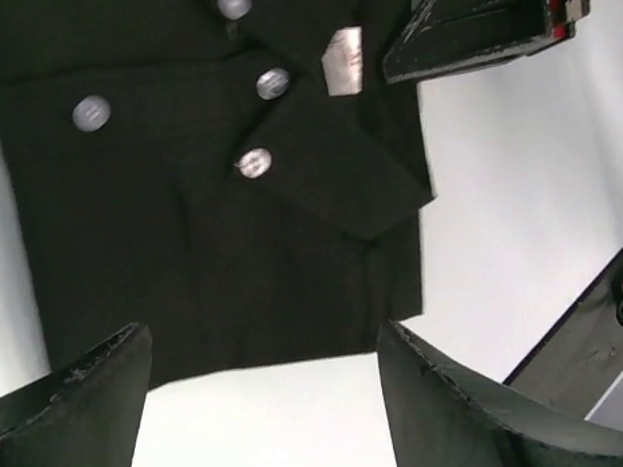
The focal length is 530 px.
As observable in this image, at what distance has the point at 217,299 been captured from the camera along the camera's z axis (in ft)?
0.894

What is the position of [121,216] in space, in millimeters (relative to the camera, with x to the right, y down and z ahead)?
(-89, -8, 241)

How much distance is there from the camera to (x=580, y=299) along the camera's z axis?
49.9 centimetres

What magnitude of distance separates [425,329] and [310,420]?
4.33 inches

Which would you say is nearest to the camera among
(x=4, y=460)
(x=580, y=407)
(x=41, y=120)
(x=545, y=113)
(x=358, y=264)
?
(x=4, y=460)

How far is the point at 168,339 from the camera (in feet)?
0.863

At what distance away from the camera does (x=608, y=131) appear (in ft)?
1.557

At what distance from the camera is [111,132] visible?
0.764 feet

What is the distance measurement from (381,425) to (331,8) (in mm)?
272

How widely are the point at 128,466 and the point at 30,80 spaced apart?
16.8 cm

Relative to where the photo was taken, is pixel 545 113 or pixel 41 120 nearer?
pixel 41 120

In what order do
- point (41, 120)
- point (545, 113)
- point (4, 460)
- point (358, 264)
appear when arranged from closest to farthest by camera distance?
point (4, 460), point (41, 120), point (358, 264), point (545, 113)

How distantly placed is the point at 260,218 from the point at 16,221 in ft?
0.387

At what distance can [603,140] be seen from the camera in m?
0.473

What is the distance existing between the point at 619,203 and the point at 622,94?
0.096 metres

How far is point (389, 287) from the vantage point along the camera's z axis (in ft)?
1.142

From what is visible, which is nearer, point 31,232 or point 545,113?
point 31,232

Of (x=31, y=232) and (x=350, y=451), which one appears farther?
(x=350, y=451)

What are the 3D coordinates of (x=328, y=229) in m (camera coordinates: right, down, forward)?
(0.010, -0.002, 0.307)

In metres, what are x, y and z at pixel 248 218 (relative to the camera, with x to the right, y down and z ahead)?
(-0.034, -0.008, 0.277)

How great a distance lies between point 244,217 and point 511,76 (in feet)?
0.774

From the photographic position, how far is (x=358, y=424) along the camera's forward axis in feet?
1.181

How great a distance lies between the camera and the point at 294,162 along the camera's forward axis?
0.931 feet
